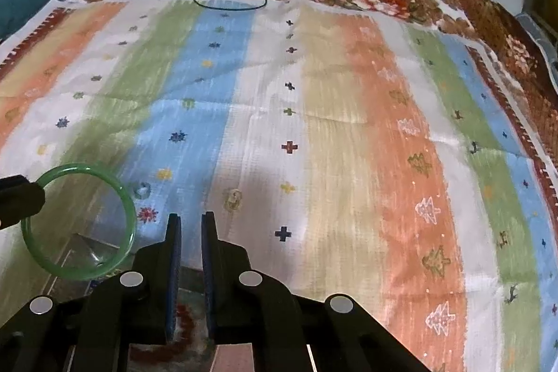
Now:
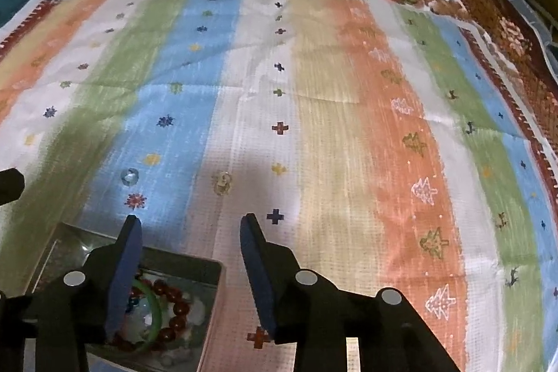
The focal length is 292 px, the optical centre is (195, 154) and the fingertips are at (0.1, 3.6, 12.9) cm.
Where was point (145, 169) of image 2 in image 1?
[157, 183]
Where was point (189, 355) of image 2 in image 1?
[199, 366]
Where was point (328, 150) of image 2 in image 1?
[336, 169]
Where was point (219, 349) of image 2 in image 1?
[226, 362]
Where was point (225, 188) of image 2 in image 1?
[235, 204]
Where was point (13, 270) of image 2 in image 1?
[24, 278]
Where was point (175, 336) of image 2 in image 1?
[184, 348]
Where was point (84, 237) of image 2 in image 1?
[96, 248]
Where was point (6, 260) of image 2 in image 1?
[17, 268]
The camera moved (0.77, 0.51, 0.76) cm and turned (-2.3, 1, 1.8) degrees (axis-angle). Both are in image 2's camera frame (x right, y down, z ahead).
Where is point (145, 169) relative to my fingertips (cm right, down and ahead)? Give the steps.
Match in image 1: (157, 183)
Lens distortion: small
Without the rotation = (157, 183) rotated by (2.3, -1, -1.8) degrees = (153, 173)
Shift in x = 153 - 145 = 8 px, too small to triangulate
Depth by eye: about 32.5 cm
Right of the camera = (x - centre x) * depth / focal length = (145 - 195) * 32.5 / 292 = -5.6 cm
Down from the camera = (y - centre y) * depth / focal length = (169 - 154) * 32.5 / 292 = 1.7 cm
Offset = (right, down, depth) - fingertips = (-5.6, 1.7, 32.5) - (0.1, 3.6, 12.9) = (-5.7, -1.9, 19.6) cm
If I closed now, would that point be between the fingertips? no
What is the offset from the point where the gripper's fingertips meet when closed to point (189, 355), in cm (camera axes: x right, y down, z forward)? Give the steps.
Match in image 1: (199, 366)
Lens distortion: noticeable, but triangulation still works here
Without the rotation = (199, 366) rotated by (2.3, -1, -1.8) degrees = (200, 348)
Shift in x = 200 - 189 = 11 px
Pixels from centre = 200 - 195 = 5 px
Depth = (focal length * move right - pixels from centre * move ahead) / shift = (292 * 0.77 - 5 * 0.76) / 11 = (224.84 - 3.8) / 11 = 221.04 / 11 = 20.1 cm
Right of the camera: about -0.5 cm
Down from the camera: about 16.7 cm
Offset = (right, down, depth) - fingertips = (-0.5, 16.7, 20.1) - (0.1, 3.6, 12.9) = (-0.6, 13.1, 7.2) cm
If I closed now, would that point be between the fingertips? no
